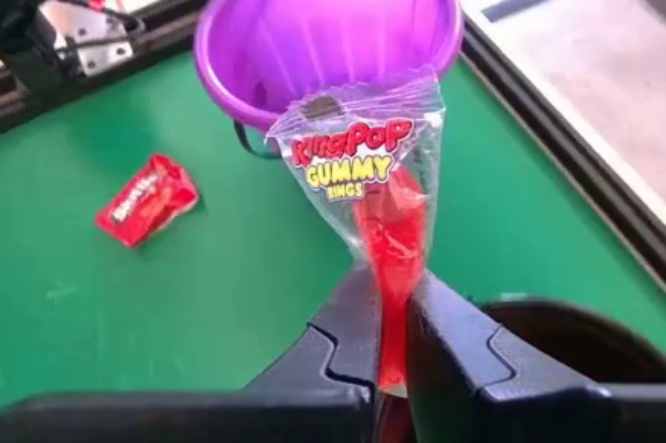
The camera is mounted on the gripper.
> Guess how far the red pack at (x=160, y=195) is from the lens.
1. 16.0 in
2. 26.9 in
1
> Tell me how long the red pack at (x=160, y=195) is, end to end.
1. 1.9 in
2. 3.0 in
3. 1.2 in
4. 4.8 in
2
